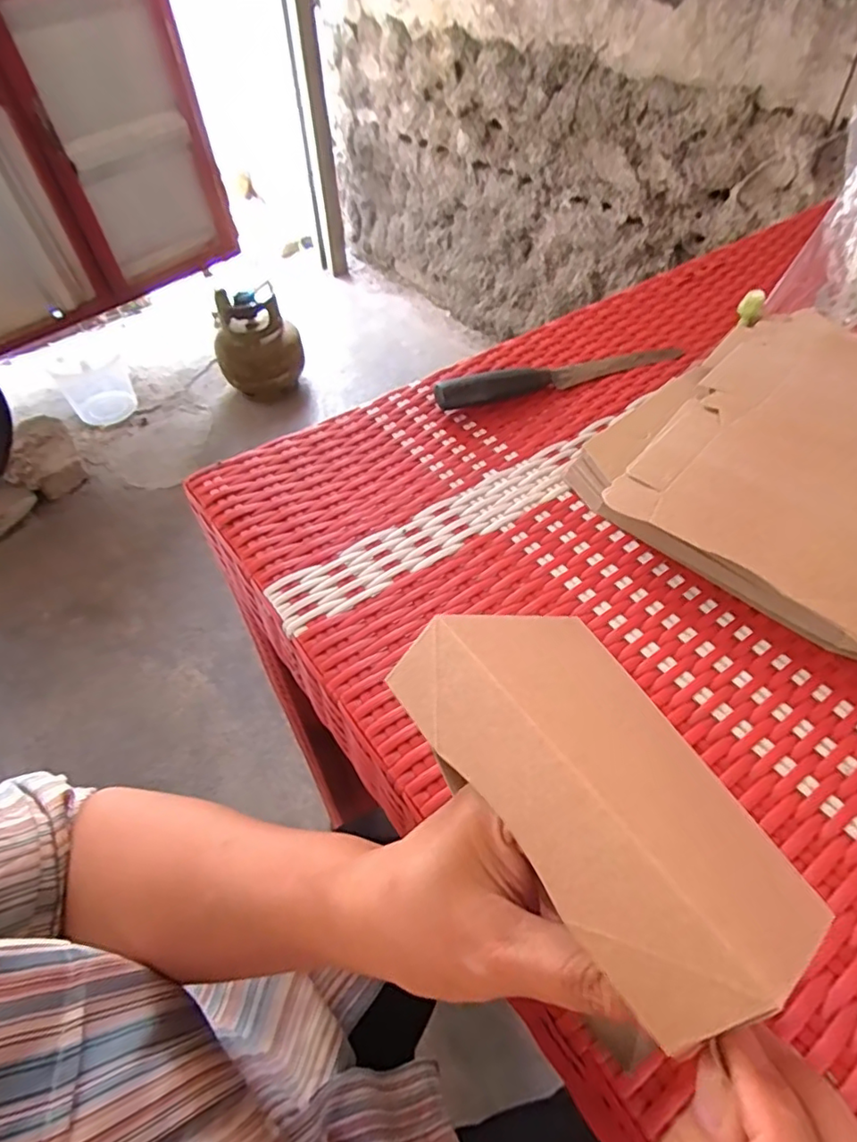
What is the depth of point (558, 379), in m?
0.519
